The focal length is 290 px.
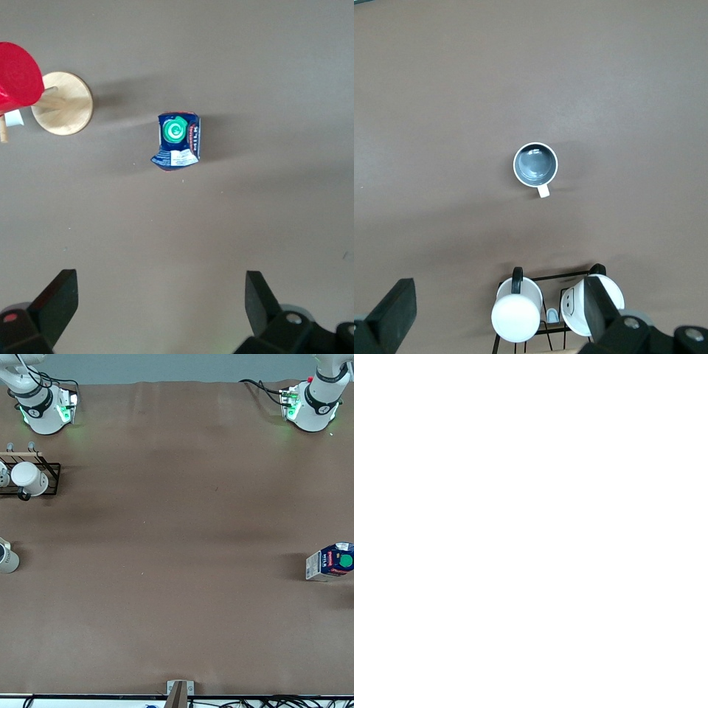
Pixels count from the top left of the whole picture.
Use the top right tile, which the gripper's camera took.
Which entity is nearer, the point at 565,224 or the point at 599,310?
the point at 599,310

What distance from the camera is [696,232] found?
63.0 centimetres

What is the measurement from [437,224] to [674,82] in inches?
23.44

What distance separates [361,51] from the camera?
61.0 cm

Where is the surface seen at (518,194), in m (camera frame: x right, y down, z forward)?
(-0.028, 0.040, 0.632)

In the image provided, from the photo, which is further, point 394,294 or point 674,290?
point 674,290

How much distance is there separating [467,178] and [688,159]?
476 millimetres

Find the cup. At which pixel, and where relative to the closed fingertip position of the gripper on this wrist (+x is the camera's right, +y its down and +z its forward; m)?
(536, 163), offset (0.029, -0.090, 0.451)

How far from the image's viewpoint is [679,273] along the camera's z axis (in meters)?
0.639

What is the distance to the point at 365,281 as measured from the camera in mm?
660

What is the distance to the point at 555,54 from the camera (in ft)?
1.973

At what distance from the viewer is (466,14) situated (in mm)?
597

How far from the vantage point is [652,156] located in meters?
0.617

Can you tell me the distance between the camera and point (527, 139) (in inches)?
24.42

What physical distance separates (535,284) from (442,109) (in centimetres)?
42.5

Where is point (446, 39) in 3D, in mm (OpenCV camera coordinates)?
(-182, -296, 603)

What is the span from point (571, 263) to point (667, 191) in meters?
0.259
